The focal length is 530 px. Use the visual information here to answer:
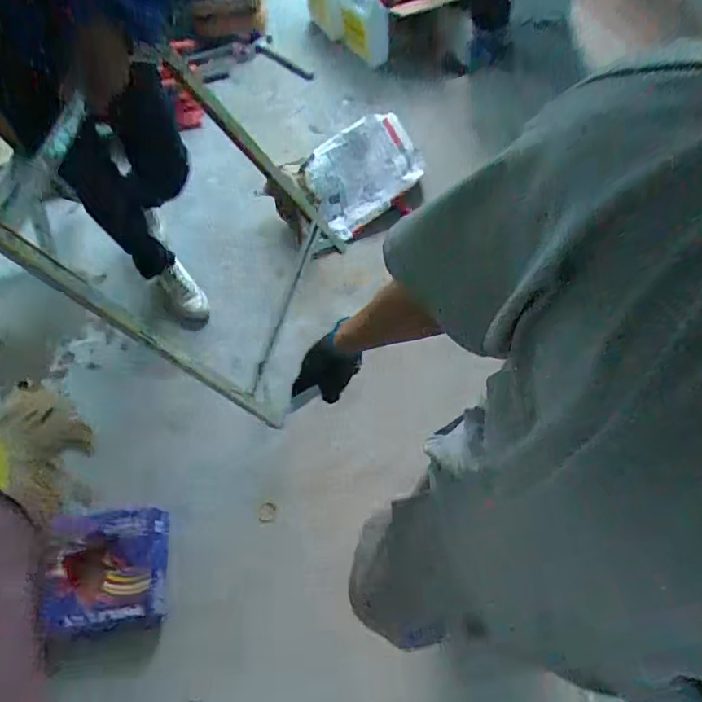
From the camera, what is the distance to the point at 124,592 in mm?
1237

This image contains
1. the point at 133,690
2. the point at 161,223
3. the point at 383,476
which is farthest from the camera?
the point at 161,223

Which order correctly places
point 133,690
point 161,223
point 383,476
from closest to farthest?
point 133,690 < point 383,476 < point 161,223

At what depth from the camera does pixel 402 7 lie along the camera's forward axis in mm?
1707

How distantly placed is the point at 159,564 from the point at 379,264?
99.2 cm

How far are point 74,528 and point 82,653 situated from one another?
267mm

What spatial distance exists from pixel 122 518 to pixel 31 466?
0.960 feet

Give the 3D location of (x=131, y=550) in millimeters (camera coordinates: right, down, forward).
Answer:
(-529, 480, 1276)

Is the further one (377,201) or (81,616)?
(377,201)

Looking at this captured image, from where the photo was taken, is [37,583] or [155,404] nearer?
[37,583]

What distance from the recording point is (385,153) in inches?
64.82

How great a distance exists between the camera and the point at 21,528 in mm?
1257

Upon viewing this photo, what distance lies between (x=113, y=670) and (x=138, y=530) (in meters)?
0.293

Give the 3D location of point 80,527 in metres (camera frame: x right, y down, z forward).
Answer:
(-0.644, 0.419, 1.258)

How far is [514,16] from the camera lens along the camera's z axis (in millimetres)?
1608

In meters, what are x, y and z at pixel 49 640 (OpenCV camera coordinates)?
(-0.644, 0.618, 1.129)

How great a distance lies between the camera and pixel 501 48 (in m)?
1.703

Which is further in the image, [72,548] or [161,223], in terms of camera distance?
[161,223]

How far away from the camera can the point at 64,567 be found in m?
1.239

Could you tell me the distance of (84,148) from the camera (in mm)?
1199

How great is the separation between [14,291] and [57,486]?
0.526 meters

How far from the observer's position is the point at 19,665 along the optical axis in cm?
108.6

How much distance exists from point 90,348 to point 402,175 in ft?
3.500
